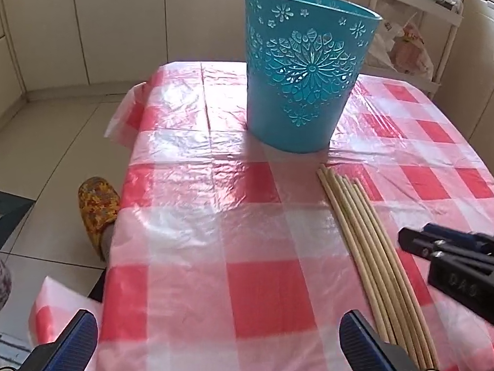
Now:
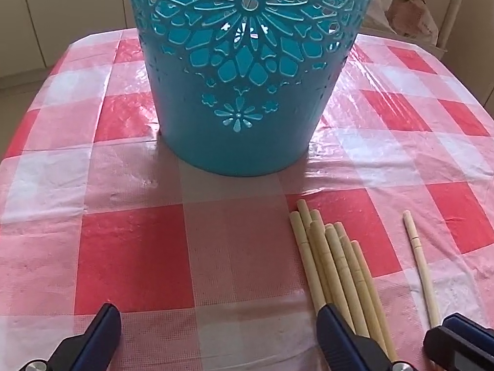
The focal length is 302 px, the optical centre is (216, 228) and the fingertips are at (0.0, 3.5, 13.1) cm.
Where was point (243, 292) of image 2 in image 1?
[303, 200]
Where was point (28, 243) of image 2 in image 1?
[178, 173]
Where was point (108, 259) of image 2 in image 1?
[232, 182]
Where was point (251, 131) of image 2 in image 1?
[304, 127]
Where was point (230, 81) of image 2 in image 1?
[298, 101]
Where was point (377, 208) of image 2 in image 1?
[369, 173]
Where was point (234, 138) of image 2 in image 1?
[295, 130]
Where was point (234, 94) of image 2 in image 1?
[299, 107]
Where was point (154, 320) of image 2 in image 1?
[262, 207]
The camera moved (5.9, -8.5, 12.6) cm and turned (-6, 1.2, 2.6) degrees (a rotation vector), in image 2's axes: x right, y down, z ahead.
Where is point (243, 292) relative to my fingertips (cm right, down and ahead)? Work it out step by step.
In image 1: (303, 200)
Lens distortion: small
With the camera's turn undone = (303, 200) rotated by (6, -1.2, -2.6) degrees = (295, 164)
Disparity in y = 164 - 292 = -128 px
Pixels from centre = 164 - 228 = -64 px
Depth = (focal length · move down - pixels from centre · move ahead) / disparity = (302 · (-8.5) - (-64) · 12.6) / (-128) = (-2567 - (-806.4)) / (-128) = -1760.6 / (-128) = 13.8 cm
Right of the camera = (x - centre x) · depth / focal length = (243 - 216) · 13.8 / 302 = 1.2 cm
Down from the camera = (y - centre y) · depth / focal length = (292 - 228) · 13.8 / 302 = 2.9 cm
Offset = (right, down, depth) - fingertips = (1.2, 2.9, 13.8) - (0.0, 3.5, 13.1) = (1.2, -0.6, 0.7) cm
Is that point where the fingertips would close? maybe
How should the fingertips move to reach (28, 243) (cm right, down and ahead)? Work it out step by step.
In image 1: (178, 173)
Lens distortion: too large to triangulate
Depth ≈ 14.0 cm
Right of the camera ≈ -10.2 cm
Down from the camera ≈ 0.9 cm
Offset = (right, down, depth) - fingertips = (-10.2, 0.9, 14.0) - (0.0, 3.5, 13.1) = (-10.2, -2.6, 0.9) cm
Is that point where the fingertips would close? no
